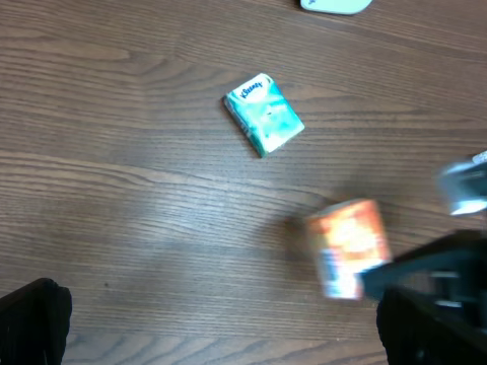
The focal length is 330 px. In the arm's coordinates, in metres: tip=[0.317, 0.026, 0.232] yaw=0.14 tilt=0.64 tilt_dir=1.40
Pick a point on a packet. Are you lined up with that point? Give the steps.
Packet: pixel (348, 246)
Where the gripper would land if lowered straight down: (166, 252)
Gap right in the picture ~ 0.147 m
Gap up in the picture ~ 0.009 m
Picture right, in the arm's axes = (cos(yaw), sin(yaw)) = (cos(0.14), sin(0.14)) = (0.990, 0.140)
Picture up, in the arm's axes = (-sin(yaw), cos(yaw)) = (-0.140, 0.990)
Move = gap right * picture right + gap up * picture up = 0.147 * (0.990, 0.140) + 0.009 * (-0.140, 0.990) = (0.144, 0.029) m
New position = tip + move = (0.317, 0.026) + (0.144, 0.029) = (0.461, 0.055) m
Distance to move = sqrt(0.144**2 + 0.029**2) = 0.147 m
Lined up (within 0.02 m)? 0.147 >= 0.02, so no
